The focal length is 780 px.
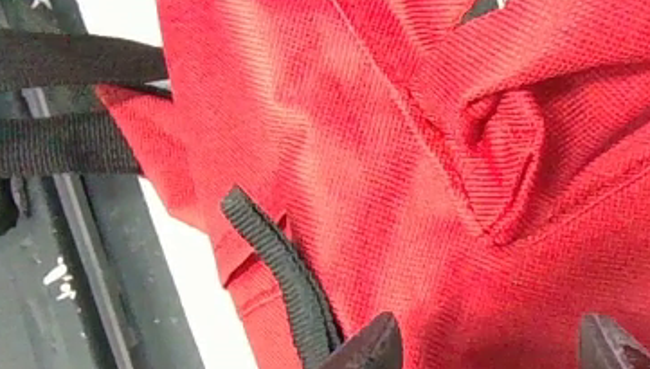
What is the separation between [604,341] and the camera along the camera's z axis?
0.384 feet

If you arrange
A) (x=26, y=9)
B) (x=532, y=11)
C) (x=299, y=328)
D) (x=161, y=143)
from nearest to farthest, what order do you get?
1. (x=532, y=11)
2. (x=299, y=328)
3. (x=161, y=143)
4. (x=26, y=9)

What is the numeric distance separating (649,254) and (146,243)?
19.0 centimetres

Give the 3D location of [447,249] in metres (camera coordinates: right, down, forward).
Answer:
(0.026, 0.014, 0.164)

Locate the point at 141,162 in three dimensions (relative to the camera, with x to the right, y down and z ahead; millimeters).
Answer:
(-59, -7, 281)

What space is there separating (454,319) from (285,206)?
0.047 meters

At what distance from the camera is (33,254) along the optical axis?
30.2cm

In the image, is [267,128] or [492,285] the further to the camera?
[267,128]

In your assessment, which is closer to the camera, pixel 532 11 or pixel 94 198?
pixel 532 11

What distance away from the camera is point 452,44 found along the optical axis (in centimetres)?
15.2

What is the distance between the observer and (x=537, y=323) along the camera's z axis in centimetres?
15.9

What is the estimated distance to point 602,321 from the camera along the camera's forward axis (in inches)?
5.05

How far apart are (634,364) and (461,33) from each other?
74mm

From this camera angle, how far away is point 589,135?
152 millimetres

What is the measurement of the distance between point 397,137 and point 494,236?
3.2 centimetres

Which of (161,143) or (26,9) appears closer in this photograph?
(161,143)

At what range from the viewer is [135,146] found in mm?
281

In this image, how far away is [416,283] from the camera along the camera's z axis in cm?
16.5

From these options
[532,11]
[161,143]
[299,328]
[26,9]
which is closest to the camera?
[532,11]

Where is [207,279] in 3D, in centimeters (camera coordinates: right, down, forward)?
(-3.8, 3.3, 28.0)

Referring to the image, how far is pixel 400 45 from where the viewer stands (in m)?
0.178

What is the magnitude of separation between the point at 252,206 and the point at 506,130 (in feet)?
0.202
